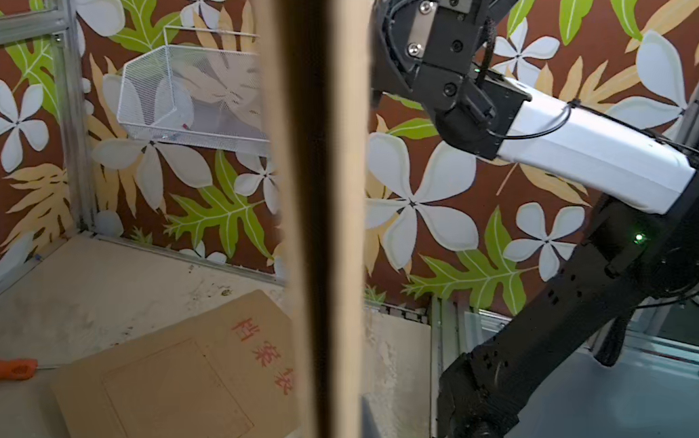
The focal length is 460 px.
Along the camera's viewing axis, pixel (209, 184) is 87.8 cm out.
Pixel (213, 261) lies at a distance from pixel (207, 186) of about 16.3 cm.
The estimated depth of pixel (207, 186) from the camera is 88.1 cm.
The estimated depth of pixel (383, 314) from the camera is 84.6 cm.
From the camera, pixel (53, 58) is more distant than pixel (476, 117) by 44.3 cm.
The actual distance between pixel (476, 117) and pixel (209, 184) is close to 65.2 cm.
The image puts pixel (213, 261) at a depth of 96.3 cm.
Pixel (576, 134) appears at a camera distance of 37.3 cm.
